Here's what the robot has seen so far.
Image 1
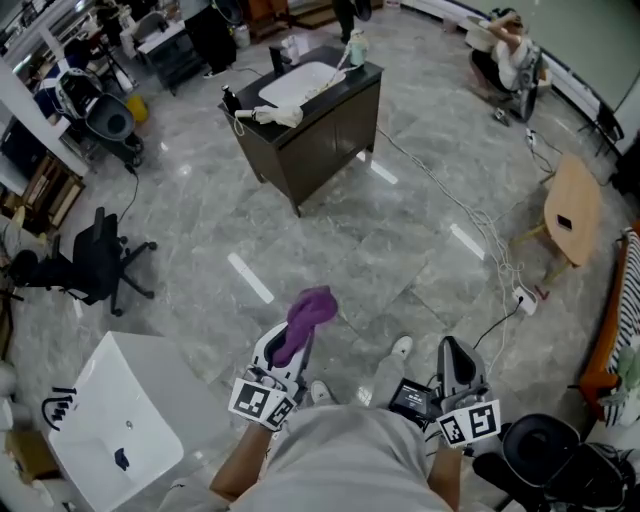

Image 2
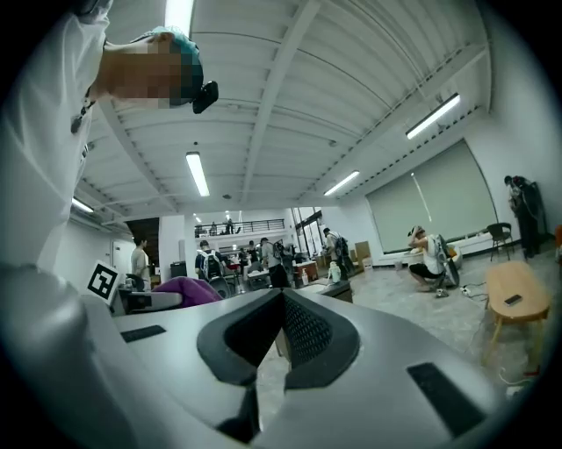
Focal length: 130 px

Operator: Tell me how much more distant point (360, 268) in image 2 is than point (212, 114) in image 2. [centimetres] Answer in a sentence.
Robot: With point (212, 114) in image 2 set to zero depth, point (360, 268) in image 2 sits at 282 cm.
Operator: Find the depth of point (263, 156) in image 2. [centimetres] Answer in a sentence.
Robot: From where the picture was taken, point (263, 156) in image 2 is about 222 cm away.
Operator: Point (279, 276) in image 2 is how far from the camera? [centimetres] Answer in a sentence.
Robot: The range from the camera to point (279, 276) in image 2 is 297 cm.
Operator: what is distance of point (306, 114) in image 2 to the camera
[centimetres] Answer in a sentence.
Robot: As far as I can tell, point (306, 114) in image 2 is 150 cm from the camera.
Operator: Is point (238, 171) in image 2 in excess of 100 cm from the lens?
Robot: Yes.
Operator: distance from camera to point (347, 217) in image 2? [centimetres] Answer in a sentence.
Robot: From the lens, point (347, 217) in image 2 is about 490 cm away.
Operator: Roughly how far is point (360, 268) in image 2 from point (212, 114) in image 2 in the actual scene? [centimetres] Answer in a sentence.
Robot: The real-world distance between point (360, 268) in image 2 and point (212, 114) in image 2 is approximately 533 cm.
